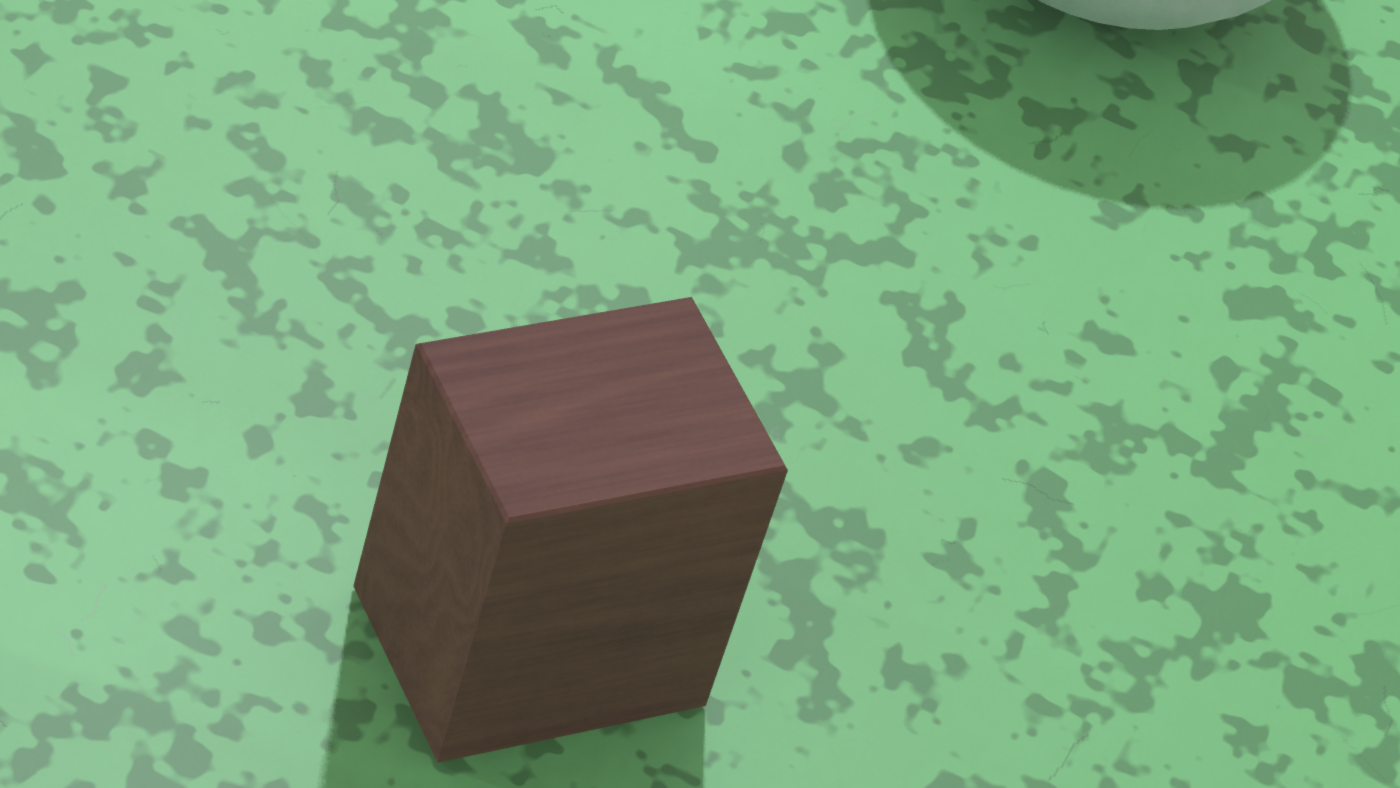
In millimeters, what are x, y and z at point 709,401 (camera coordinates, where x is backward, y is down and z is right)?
(-687, 1, 1)

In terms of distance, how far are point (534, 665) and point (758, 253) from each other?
12.0cm

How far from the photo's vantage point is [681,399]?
0.686 m

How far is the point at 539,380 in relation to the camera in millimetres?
683

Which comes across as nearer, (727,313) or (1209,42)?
(727,313)

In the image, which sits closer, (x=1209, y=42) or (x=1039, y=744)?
(x=1039, y=744)

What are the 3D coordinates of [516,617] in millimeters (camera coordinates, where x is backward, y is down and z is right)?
(-682, 32, -26)

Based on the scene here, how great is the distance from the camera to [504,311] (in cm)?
76.8

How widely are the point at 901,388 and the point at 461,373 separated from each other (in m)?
0.117

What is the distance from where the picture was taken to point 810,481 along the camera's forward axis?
75.8cm

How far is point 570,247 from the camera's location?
0.781 m

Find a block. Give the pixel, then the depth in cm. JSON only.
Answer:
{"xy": [565, 526], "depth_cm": 67.0}

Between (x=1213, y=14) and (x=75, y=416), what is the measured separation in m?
0.218

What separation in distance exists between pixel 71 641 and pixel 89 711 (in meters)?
0.013

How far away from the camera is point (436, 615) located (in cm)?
69.3

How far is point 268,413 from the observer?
2.435 ft

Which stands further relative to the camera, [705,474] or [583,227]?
[583,227]

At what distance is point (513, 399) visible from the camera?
26.73 inches
